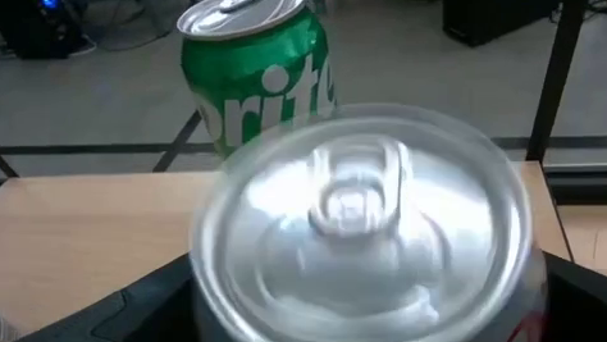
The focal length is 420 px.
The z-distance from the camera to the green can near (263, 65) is 167 mm.
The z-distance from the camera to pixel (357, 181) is 79 mm.
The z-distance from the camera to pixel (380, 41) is 2280 mm.
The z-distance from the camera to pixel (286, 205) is 81 mm.
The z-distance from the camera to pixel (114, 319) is 65 mm.
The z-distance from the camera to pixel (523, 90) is 1721 mm.
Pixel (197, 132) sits 1935 mm from the camera.
